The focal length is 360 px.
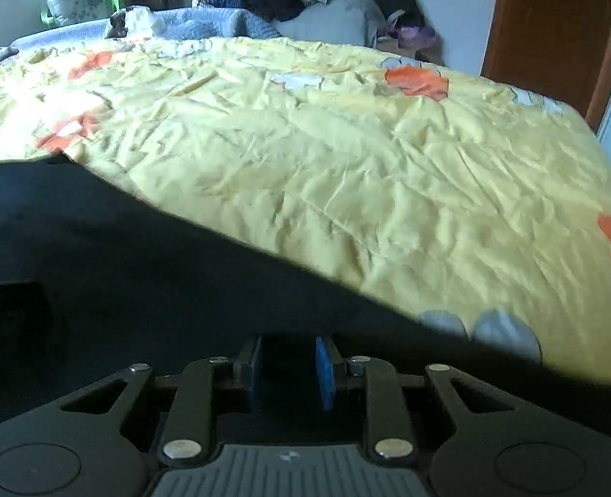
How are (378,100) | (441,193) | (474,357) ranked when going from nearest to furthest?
(474,357), (441,193), (378,100)

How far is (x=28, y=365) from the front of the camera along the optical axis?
130 mm

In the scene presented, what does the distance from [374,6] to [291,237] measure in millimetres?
1902

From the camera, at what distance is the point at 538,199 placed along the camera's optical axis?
228 millimetres

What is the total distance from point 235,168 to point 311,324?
0.14 meters

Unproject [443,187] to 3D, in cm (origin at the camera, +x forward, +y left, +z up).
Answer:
(23.4, -9.5, 4.2)

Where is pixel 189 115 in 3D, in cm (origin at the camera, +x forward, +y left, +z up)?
(32.2, 11.1, 13.0)

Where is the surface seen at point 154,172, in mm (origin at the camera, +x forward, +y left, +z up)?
(249, 111, 57)

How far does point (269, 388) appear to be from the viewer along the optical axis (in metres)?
0.12

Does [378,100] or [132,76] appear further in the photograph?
[132,76]

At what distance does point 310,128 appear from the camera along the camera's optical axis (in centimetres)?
29.3

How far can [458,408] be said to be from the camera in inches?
2.63

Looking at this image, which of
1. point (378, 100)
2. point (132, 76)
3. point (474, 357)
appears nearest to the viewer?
point (474, 357)

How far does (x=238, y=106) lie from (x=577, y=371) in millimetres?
344

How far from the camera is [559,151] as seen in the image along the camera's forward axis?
0.29 meters

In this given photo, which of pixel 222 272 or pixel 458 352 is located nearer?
pixel 458 352

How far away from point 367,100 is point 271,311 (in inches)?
10.52

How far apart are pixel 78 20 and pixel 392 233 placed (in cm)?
238.1

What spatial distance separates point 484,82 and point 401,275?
0.41 meters

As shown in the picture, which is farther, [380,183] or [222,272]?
[380,183]

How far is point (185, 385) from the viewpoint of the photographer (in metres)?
0.08

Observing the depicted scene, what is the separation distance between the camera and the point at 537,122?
0.33 m

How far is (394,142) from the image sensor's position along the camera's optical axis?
0.911 feet
